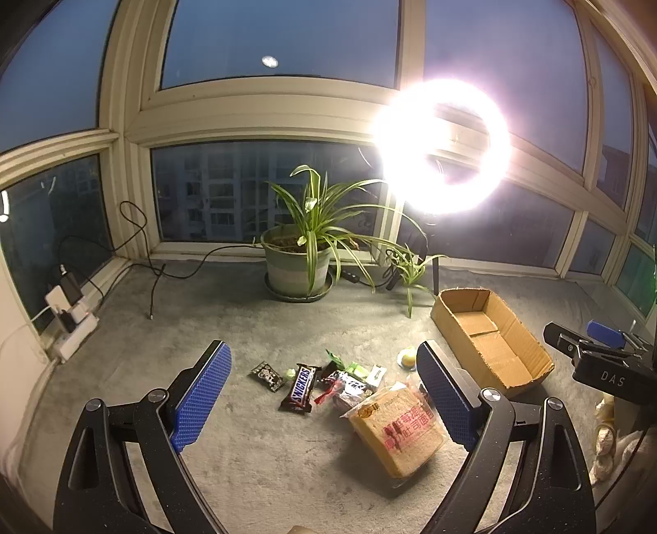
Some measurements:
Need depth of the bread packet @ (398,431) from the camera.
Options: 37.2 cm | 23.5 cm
23.5 cm
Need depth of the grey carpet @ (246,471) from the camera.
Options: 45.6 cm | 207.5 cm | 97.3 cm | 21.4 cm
21.4 cm
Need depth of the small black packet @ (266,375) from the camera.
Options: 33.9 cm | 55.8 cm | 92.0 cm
33.9 cm
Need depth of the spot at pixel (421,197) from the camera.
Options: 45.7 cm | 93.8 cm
45.7 cm
